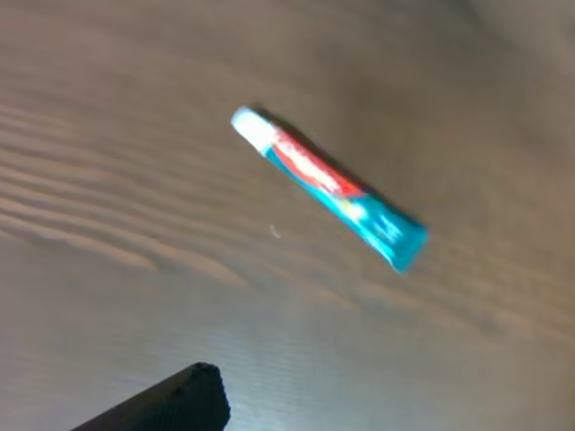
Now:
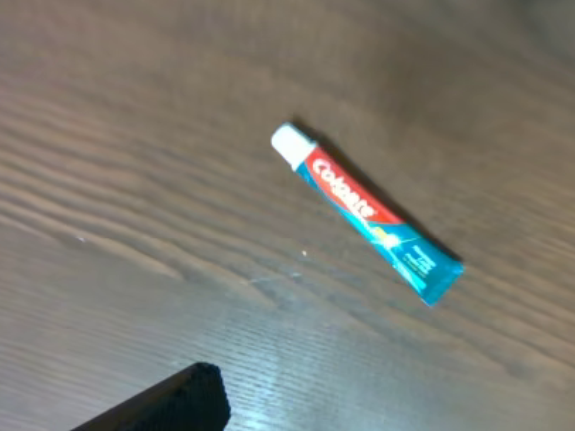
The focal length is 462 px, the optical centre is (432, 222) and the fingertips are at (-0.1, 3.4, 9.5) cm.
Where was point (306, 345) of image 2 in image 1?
[282, 321]
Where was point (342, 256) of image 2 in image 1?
[310, 232]
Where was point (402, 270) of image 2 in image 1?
[371, 239]
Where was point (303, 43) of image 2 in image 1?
[256, 38]
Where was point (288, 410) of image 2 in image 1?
[269, 388]
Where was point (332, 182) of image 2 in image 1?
[297, 160]
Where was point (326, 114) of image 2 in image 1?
[284, 101]
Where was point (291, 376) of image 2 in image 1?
[269, 354]
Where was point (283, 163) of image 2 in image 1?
[248, 147]
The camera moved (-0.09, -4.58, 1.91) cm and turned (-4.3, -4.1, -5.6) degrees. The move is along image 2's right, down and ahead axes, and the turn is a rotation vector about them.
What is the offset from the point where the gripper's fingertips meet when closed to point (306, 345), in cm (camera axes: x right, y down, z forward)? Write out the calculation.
In image 1: (282, 321)
Lens distortion: small
With the camera's turn undone = (282, 321) rotated by (4.3, 4.1, 5.6) degrees = (312, 271)
Shift in y = 271 - 345 = -74 px
Pixels from centre = 271 - 222 = 49 px
Depth = (focal length * move down - pixels from centre * move ahead) / shift = (462 * (-4.58) - 49 * 1.91) / (-74) = (-2115.96 - 93.59) / (-74) = -2209.55 / (-74) = 29.9 cm
Right of the camera = (x - centre x) * depth / focal length = (306 - 432) * 29.9 / 462 = -8.2 cm
Down from the camera = (y - centre y) * depth / focal length = (345 - 222) * 29.9 / 462 = 8.0 cm
Offset = (right, down, depth) - fingertips = (-8.2, 8.0, 29.9) - (-0.1, 3.4, 9.5) = (-8.1, 4.6, 20.4) cm
If I closed now, would that point be between the fingertips? no
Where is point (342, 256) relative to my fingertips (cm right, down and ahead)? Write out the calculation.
In image 1: (310, 232)
Lens distortion: small
With the camera's turn undone = (310, 232) rotated by (4.3, 4.1, 5.6) degrees = (346, 187)
Shift in y = 187 - 256 = -69 px
Pixels from centre = 187 - 222 = -35 px
Depth = (focal length * move down - pixels from centre * move ahead) / shift = (462 * (-4.58) - (-35) * 1.91) / (-69) = (-2115.96 - (-66.85)) / (-69) = -2049.11 / (-69) = 29.7 cm
Right of the camera = (x - centre x) * depth / focal length = (342 - 432) * 29.7 / 462 = -5.8 cm
Down from the camera = (y - centre y) * depth / focal length = (256 - 222) * 29.7 / 462 = 2.2 cm
Offset = (right, down, depth) - fingertips = (-5.8, 2.2, 29.7) - (-0.1, 3.4, 9.5) = (-5.7, -1.2, 20.2) cm
If I closed now, would that point be between the fingertips? no
